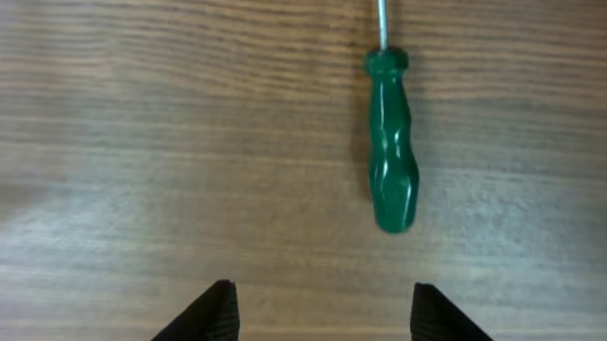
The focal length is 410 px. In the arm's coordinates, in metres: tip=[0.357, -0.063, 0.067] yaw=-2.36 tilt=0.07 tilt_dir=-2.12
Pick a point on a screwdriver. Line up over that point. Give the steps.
Screwdriver: pixel (393, 166)
Going straight down, the gripper lands at: (313, 159)
Offset right in the image: about 0.028 m
Offset up in the image: about 0.005 m
Image right, in the arm's axes = (cos(yaw), sin(yaw)) = (cos(-2.36), sin(-2.36)) = (-0.710, -0.704)
Image up, in the arm's axes = (-sin(yaw), cos(yaw)) = (0.704, -0.710)
Move = offset right * image right + offset up * image up = 0.028 * (-0.710, -0.704) + 0.005 * (0.704, -0.710) = (-0.016, -0.023) m
Goal = tip + move = (0.357, -0.063) + (-0.016, -0.023) = (0.341, -0.086) m
Distance to move = sqrt((-0.016)^2 + (-0.023)^2) = 0.028 m
Lined up before moving (within 0.02 m)? 0.028 >= 0.02, so no
